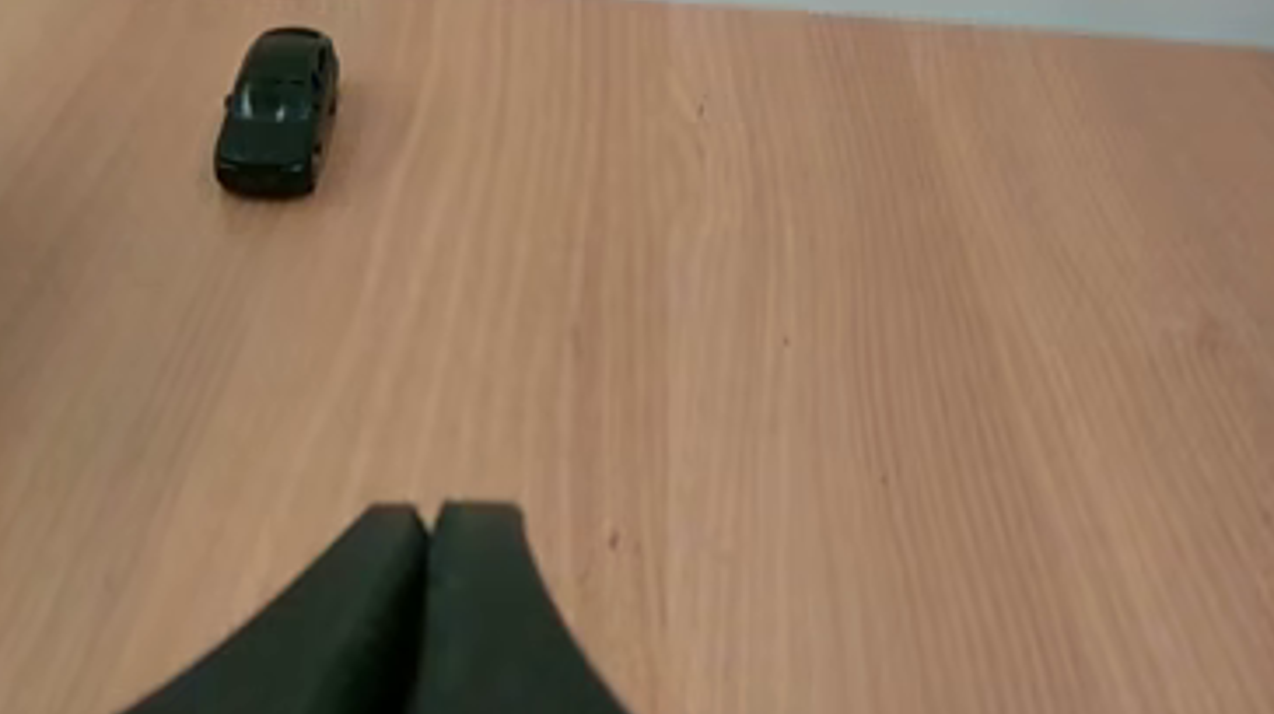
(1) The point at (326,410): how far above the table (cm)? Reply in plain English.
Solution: It's 0.0 cm up.
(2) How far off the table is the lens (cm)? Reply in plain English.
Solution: The camera is at 22.0 cm.
